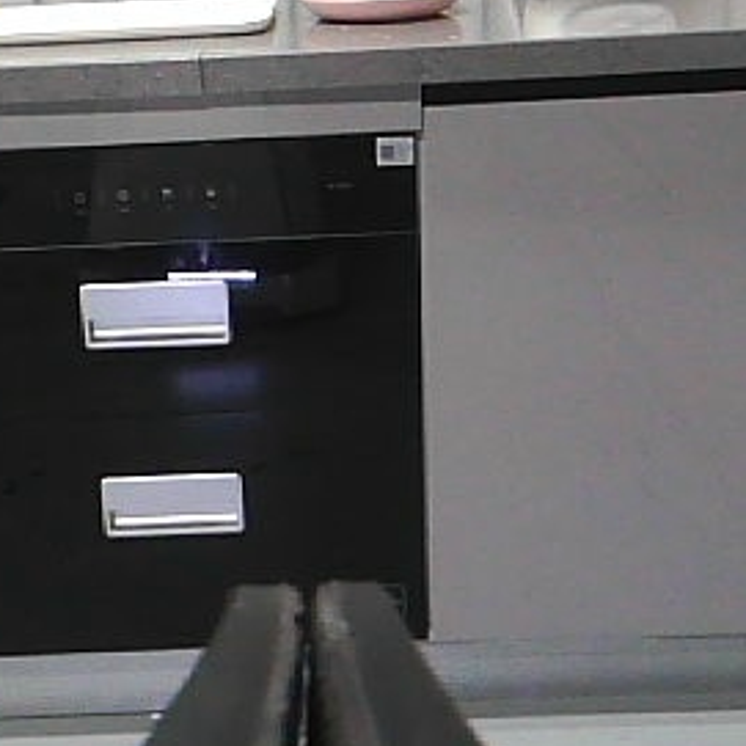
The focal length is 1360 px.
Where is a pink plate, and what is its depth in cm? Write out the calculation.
Position in the image: (370, 4)
Edges: (301, 0), (455, 0)
Apparent size = 455 - 301 = 154 px
True size: about 19.1 cm
Distance from the camera = focal length * true size / apparent size = 1360 * 19.1 / 154 = 168.7 cm
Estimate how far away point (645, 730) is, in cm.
164.2
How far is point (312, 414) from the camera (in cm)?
155.8
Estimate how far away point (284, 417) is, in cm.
156.0
